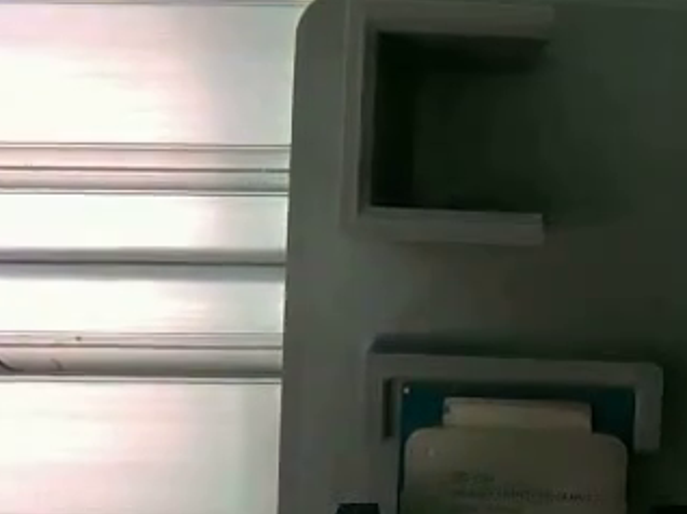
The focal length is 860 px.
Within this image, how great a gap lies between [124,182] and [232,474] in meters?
0.07

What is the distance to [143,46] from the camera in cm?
18.3

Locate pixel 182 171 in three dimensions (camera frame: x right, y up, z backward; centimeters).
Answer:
(-3.3, 1.8, -18.5)

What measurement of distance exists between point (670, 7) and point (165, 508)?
0.489 ft

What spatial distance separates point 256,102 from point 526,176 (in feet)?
0.19

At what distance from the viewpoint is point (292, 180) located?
0.581ft

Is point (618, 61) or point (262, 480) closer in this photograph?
point (618, 61)

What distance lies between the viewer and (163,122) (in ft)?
0.60

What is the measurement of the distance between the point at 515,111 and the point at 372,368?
5.8 centimetres

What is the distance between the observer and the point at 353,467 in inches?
7.01

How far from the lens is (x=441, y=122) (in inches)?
6.73

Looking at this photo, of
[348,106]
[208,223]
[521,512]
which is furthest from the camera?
[208,223]

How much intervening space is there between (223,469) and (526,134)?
95 millimetres

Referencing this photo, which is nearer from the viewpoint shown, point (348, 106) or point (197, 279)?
point (348, 106)

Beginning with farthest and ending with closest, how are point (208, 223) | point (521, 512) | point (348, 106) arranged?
1. point (208, 223)
2. point (521, 512)
3. point (348, 106)

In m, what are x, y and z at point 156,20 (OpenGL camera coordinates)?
(-0.038, 0.049, -0.182)

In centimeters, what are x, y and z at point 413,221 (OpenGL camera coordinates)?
(1.1, 0.6, -13.6)

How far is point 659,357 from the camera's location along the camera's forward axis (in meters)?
0.17

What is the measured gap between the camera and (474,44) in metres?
0.14

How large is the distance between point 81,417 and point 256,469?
3.9 cm

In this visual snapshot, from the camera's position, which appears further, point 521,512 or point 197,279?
point 197,279

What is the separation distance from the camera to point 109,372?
0.19 m

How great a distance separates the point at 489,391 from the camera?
0.539 ft
